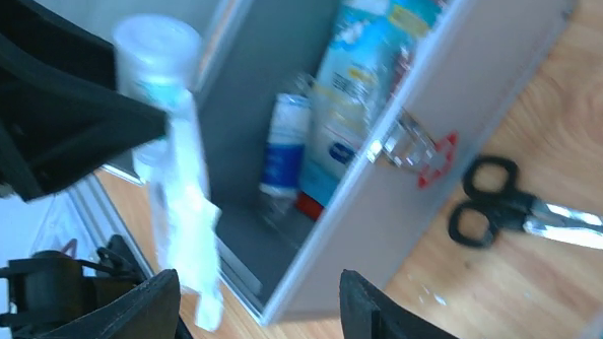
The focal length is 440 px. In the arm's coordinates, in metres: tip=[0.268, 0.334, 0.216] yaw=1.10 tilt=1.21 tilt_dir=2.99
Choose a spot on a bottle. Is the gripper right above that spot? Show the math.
Bottle: pixel (293, 108)
Spot straight below the gripper: (451, 301)
Error right in the picture ≈ -0.091 m
Error up in the picture ≈ 0.151 m
Picture right, in the arm's axes = (cos(yaw), sin(yaw)) = (cos(1.10), sin(1.10)) = (0.454, 0.891)
Picture up, in the arm's axes = (-sin(yaw), cos(yaw)) = (-0.891, 0.454)
Move = error right × picture right + error up × picture up = -0.091 × (0.454, 0.891) + 0.151 × (-0.891, 0.454) = (-0.176, -0.013) m
Target = tip + move = (0.268, 0.334) + (-0.176, -0.013) = (0.092, 0.321) m
Distance to move = √((-0.176)² + (-0.013)²) = 0.176 m
Lined up (within 0.02 m)? 0.176 ≥ 0.02, so no
